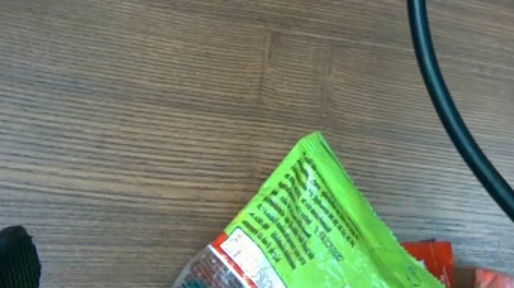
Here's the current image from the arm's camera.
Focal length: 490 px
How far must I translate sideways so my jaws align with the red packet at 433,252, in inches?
right by 3.3
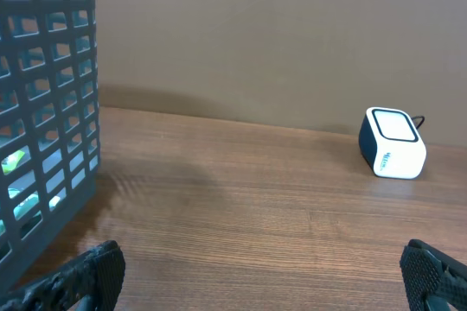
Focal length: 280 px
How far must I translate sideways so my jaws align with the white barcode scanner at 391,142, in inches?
right by 8.4
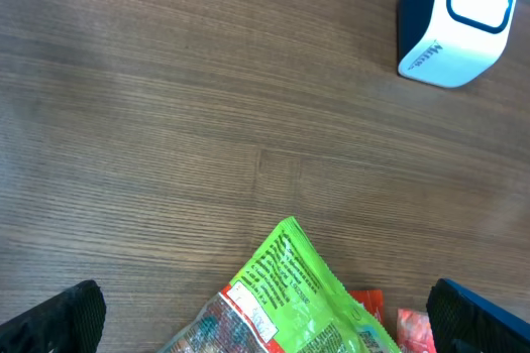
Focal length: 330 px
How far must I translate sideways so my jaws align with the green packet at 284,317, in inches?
right by 0.5
